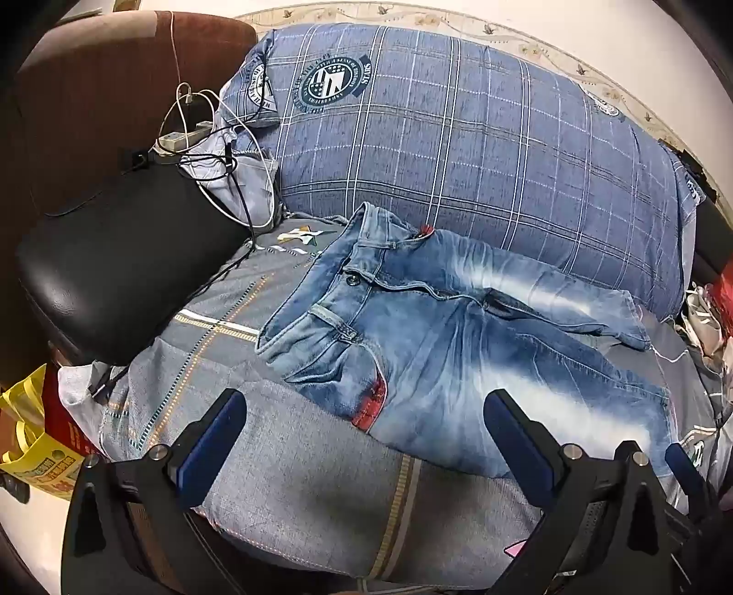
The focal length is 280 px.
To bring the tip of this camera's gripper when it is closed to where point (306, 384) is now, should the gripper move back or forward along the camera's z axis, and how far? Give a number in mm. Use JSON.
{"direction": "forward", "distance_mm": 99}

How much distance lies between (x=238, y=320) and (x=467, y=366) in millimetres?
260

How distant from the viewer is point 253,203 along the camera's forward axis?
0.44m

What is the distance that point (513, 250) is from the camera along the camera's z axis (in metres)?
0.49

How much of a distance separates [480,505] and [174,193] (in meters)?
0.56

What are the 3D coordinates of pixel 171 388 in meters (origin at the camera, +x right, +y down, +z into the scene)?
(-0.199, 0.082, 0.233)

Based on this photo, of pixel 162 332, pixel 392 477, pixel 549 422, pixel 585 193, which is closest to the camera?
pixel 392 477

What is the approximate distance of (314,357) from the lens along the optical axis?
241mm

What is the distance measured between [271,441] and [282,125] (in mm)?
551

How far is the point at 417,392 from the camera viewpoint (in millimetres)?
245

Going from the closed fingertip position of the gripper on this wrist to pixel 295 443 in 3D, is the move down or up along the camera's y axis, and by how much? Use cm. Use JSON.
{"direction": "down", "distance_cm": 8.0}

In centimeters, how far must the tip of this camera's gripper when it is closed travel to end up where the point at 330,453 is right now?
12.5

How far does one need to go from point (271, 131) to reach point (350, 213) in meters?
0.25

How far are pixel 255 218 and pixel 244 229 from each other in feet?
0.09

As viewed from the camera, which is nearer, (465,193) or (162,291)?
(162,291)

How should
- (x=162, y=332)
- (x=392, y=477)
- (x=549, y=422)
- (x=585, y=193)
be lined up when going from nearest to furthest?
(x=392, y=477)
(x=549, y=422)
(x=162, y=332)
(x=585, y=193)

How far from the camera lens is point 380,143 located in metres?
0.46

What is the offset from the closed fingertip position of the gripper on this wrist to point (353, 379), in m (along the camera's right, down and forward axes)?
(-0.009, 0.022, 0.090)

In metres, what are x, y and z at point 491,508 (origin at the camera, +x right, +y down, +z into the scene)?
(0.111, 0.175, 0.184)

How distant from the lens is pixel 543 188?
1.399 feet

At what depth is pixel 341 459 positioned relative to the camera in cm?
21.2

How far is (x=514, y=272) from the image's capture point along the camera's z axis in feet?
1.42

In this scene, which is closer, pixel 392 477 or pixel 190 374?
pixel 392 477

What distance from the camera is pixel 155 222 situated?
30.7 centimetres

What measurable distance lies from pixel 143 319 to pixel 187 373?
9.7 centimetres

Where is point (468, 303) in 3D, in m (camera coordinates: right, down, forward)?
(0.115, -0.006, 0.301)
